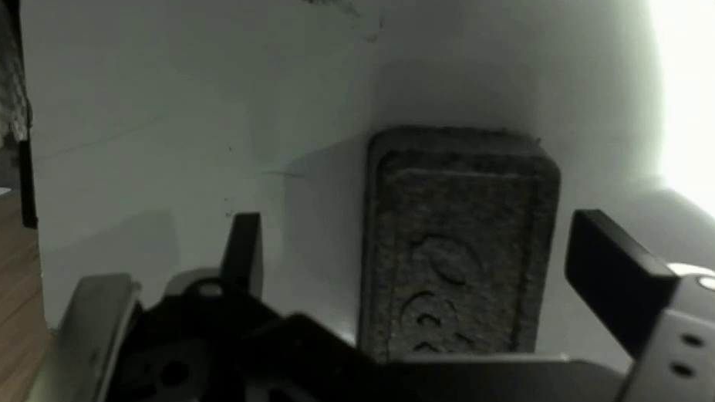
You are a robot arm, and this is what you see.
> How far away from the viewer does the white table seen at column 133, row 65 sit in centimeters? Leave out the unit.
17.5
> Is the camera more than 6 cm away from pixel column 135, row 367?
Yes
> What's the distance from my viewpoint to the dark grey block seen at column 460, row 241 in centimeters? Leave out the unit.
17.3
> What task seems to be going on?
Gripping or picking up a block
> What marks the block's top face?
It has a raised or recessed border and curved, rounded shapes on a rough, grainy face.
> Camera-to-pixel column 630, row 394 range in centimeters? Leave out the unit.
8.2
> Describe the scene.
A dark, rough rectangular block lies on a pale, lightly marked surface, between the two black fingers of a gripper. Bright light glares at the upper right, and a strip of brown wood-like floor shows at the lower left.
